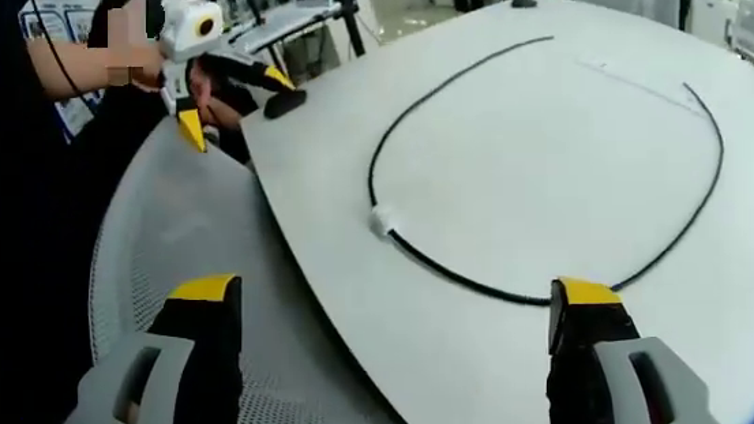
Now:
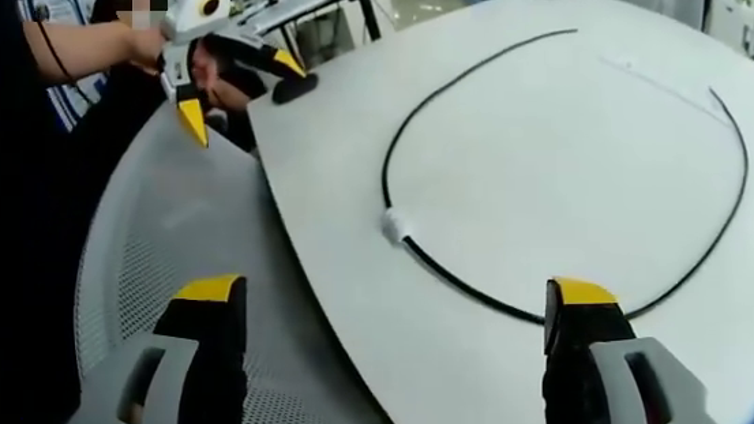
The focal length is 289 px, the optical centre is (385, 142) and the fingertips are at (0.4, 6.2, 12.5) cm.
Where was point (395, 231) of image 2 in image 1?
[380, 226]
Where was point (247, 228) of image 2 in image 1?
[246, 234]
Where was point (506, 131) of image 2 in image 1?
[486, 133]
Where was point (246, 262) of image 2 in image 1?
[246, 265]
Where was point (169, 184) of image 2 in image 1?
[172, 194]
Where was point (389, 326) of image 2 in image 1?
[379, 313]
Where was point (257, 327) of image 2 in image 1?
[254, 326]
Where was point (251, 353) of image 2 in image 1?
[248, 352]
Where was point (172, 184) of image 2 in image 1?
[175, 194]
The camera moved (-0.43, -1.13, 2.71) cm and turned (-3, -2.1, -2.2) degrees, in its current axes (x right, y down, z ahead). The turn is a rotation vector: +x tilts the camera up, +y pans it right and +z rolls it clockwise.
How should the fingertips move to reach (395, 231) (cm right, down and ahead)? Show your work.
Same point in image 1: (380, 226)
Lens distortion: small
With the camera's turn undone = (380, 226) rotated by (3, 2.1, 2.2) degrees = (388, 210)
Parallax in y = 210 - 231 = -21 px
Pixels from centre = 210 - 142 = 68 px
Depth = (focal length × move down - pixels from centre × move ahead) / parallax = (289 × (-1.13) - 68 × 2.71) / (-21) = (-326.57 - 184.28) / (-21) = -510.85 / (-21) = 24.3 cm
Right of the camera ≈ 0.8 cm
Down from the camera ≈ 7.7 cm
From the fingertips = (right, down, depth) - fingertips = (0.8, 7.7, 24.3) - (0.4, 6.2, 12.5) = (0.4, 1.5, 11.8) cm
Between the fingers? no
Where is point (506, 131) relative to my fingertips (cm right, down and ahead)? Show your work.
Same point in image 1: (486, 133)
Lens distortion: small
With the camera's turn undone = (486, 133) rotated by (3, 2.1, 2.2) degrees = (499, 122)
Parallax in y = 122 - 131 = -9 px, too small to triangulate
Depth by eye ≈ 33.1 cm
Right of the camera ≈ 14.7 cm
Down from the camera ≈ -1.4 cm
From the fingertips = (right, down, depth) - fingertips = (14.7, -1.4, 33.1) - (0.4, 6.2, 12.5) = (14.3, -7.6, 20.6) cm
Between the fingers? no
